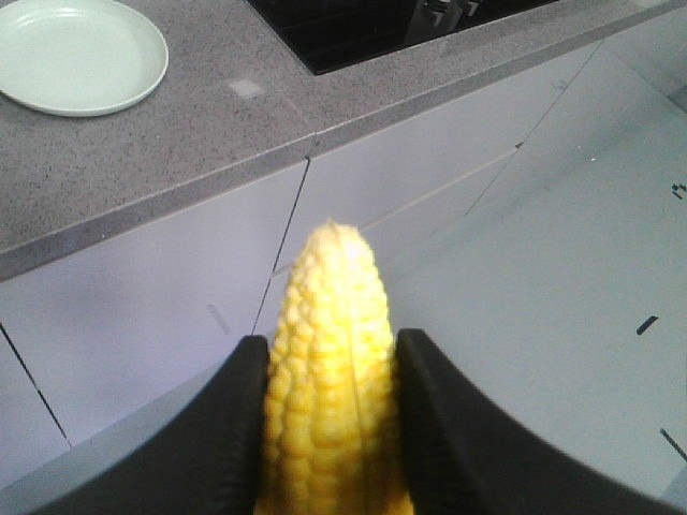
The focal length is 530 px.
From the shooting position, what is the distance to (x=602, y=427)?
4.630 ft

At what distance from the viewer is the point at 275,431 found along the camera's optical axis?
0.08m

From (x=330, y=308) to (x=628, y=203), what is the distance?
216.1 cm

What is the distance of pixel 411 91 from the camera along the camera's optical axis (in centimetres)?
73.1

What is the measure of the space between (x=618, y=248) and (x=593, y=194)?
226 millimetres

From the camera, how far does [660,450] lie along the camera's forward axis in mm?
1419

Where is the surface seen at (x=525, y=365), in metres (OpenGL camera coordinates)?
(0.534, -0.359, -1.454)

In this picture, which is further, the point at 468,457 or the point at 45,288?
the point at 45,288

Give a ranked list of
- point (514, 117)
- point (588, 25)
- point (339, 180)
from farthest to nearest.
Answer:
point (514, 117), point (588, 25), point (339, 180)

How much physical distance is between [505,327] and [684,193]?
1.13m

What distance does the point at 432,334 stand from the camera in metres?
1.43

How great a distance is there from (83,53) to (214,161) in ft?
0.62

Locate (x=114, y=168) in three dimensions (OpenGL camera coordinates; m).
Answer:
(-0.216, 0.065, -0.536)

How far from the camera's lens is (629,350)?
1.59m

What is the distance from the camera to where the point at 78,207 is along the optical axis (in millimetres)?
506

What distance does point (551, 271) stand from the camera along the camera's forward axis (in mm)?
1661

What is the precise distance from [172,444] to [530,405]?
1.48 meters

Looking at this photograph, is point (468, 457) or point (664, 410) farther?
point (664, 410)

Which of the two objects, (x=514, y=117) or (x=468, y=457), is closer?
(x=468, y=457)

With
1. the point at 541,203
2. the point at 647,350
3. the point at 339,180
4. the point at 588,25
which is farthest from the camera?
the point at 541,203

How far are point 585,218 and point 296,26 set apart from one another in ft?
4.84

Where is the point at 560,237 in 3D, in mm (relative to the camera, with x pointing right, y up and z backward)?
(768, -13, -1770)

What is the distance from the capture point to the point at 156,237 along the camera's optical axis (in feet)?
1.99
